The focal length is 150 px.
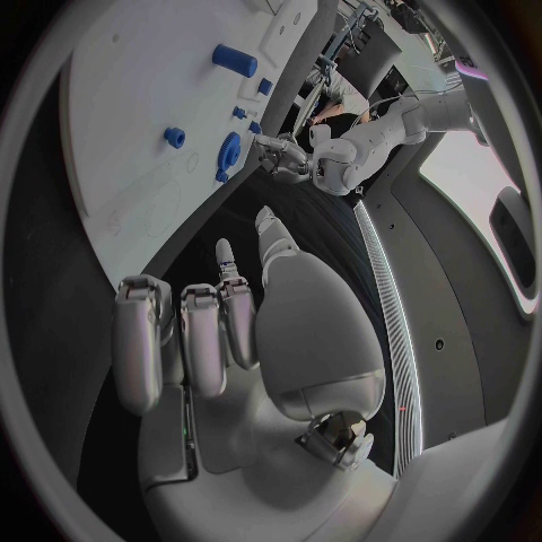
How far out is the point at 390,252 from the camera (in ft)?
5.153

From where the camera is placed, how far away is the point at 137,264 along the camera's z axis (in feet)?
0.473

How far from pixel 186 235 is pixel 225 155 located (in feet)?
0.494

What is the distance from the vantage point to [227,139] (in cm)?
21.3

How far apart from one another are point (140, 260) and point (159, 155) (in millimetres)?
107

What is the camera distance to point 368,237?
1948 millimetres

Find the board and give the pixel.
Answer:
(136, 113)

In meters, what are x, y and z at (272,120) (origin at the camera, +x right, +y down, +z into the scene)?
(0.020, -0.414, 0.424)

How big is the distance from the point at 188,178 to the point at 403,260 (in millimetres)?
2085

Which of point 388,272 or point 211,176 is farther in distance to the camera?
point 388,272

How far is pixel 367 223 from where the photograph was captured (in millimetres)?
2106

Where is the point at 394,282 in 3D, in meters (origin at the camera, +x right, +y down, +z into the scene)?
(1.409, 0.106, 1.321)

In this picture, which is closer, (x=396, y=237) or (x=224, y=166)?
(x=224, y=166)

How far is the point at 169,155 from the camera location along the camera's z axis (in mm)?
109

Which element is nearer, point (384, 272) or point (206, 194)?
point (206, 194)

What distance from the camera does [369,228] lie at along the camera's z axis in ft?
6.574

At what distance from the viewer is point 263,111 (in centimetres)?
28.6

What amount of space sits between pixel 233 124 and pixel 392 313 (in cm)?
171.6
